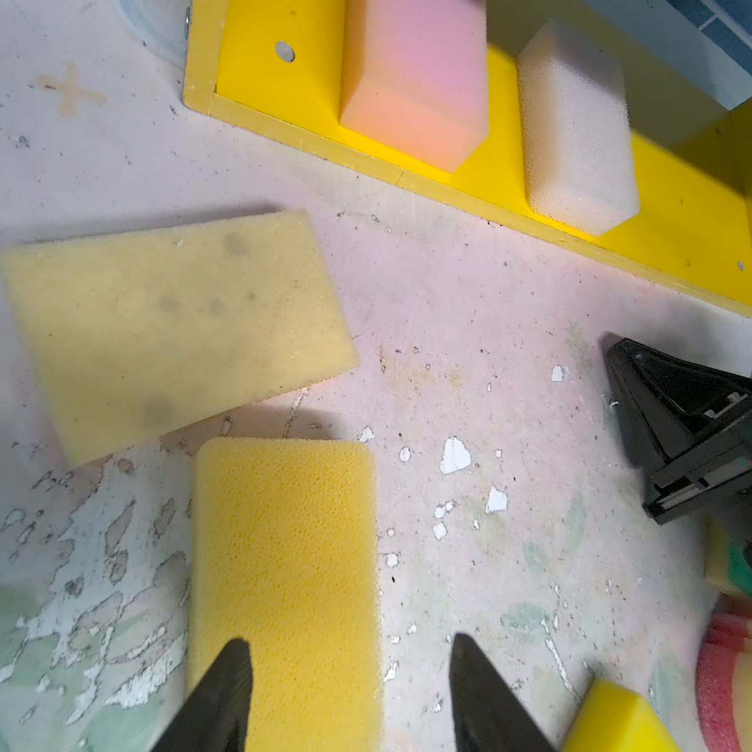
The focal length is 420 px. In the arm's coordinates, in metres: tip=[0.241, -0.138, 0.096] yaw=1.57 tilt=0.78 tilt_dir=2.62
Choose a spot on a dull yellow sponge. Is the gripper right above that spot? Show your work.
Dull yellow sponge: pixel (284, 588)
Going straight down, the gripper lands at: (262, 598)
Offset right in the picture ≈ 0.008 m
Offset up in the picture ≈ 0.002 m
Picture right, in the arm's axes = (cos(yaw), sin(yaw)) = (cos(1.57), sin(1.57)) = (0.001, 1.000)
Picture up, in the arm's axes = (-sin(yaw), cos(yaw)) = (-1.000, 0.001)
Move = offset right * picture right + offset up * picture up = 0.008 * (0.001, 1.000) + 0.002 * (-1.000, 0.001) = (-0.002, 0.008) m
Target = tip + move = (0.241, -0.138) + (-0.002, 0.008) = (0.239, -0.130) m
Distance to move = sqrt((-0.002)^2 + 0.008^2) = 0.008 m
Lined up (within 0.02 m)? 0.008 < 0.02, so yes
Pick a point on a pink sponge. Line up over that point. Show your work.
Pink sponge: pixel (414, 66)
Going straight down, the gripper lands at: (262, 598)
Offset right in the picture ≈ 0.058 m
Offset up in the picture ≈ 0.215 m
Picture right, in the arm's axes = (cos(yaw), sin(yaw)) = (cos(1.57), sin(1.57)) = (0.001, 1.000)
Picture up, in the arm's axes = (-sin(yaw), cos(yaw)) = (-1.000, 0.001)
Move = offset right * picture right + offset up * picture up = 0.058 * (0.001, 1.000) + 0.215 * (-1.000, 0.001) = (-0.215, 0.058) m
Target = tip + move = (0.241, -0.138) + (-0.215, 0.058) = (0.026, -0.080) m
Distance to move = sqrt((-0.215)^2 + 0.058^2) = 0.223 m
Lined up already (within 0.02 m)? 0.223 >= 0.02, so no
